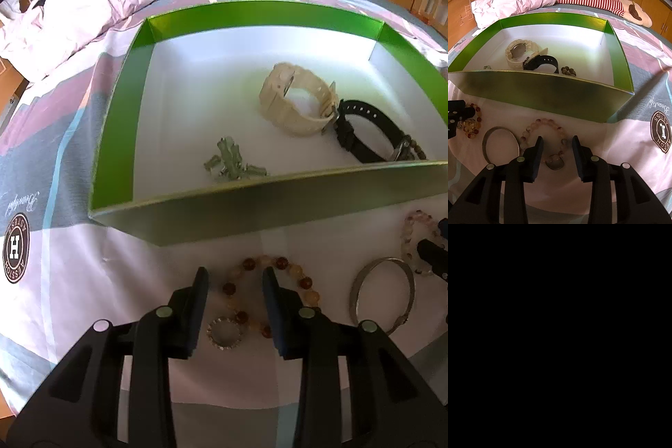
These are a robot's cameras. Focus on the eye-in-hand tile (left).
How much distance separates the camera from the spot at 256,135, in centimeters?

15.1 centimeters

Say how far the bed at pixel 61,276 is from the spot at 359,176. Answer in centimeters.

21.3 centimeters

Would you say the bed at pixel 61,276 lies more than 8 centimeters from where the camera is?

yes

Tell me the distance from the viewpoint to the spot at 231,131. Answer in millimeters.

154 millimeters

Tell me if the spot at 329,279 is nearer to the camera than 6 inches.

yes

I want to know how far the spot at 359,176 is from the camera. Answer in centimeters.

6.6 centimeters

